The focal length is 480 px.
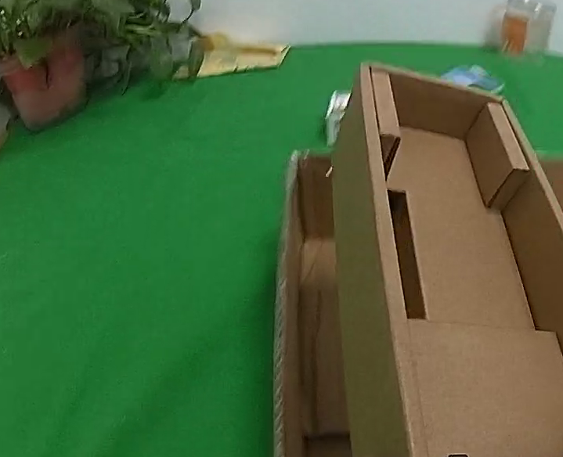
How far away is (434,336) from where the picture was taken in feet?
0.551

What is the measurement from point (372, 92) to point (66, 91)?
65.2 centimetres

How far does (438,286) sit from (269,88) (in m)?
0.552

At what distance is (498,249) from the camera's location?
219 mm

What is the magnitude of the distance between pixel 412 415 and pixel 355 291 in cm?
6.4

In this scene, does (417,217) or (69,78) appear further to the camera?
(69,78)

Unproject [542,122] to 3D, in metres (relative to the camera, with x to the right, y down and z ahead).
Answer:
(0.331, -0.158, 0.567)

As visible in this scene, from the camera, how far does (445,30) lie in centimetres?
80.0

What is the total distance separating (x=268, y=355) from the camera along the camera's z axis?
32.2 centimetres

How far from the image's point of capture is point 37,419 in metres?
0.312

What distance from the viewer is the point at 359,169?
20.4 cm

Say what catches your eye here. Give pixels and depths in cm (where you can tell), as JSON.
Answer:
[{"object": "long narrow cardboard box", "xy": [470, 271], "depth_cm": 20.8}, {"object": "glass jar", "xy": [522, 26]}, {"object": "potted plant", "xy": [55, 28]}]

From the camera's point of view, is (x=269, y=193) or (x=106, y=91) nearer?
(x=269, y=193)

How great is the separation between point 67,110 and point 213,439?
653 millimetres

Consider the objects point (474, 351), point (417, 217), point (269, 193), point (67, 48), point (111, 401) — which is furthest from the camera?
point (67, 48)

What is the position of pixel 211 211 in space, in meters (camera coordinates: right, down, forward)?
(-0.068, -0.018, 0.464)

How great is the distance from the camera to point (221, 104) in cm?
66.6

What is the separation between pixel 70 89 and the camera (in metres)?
0.722
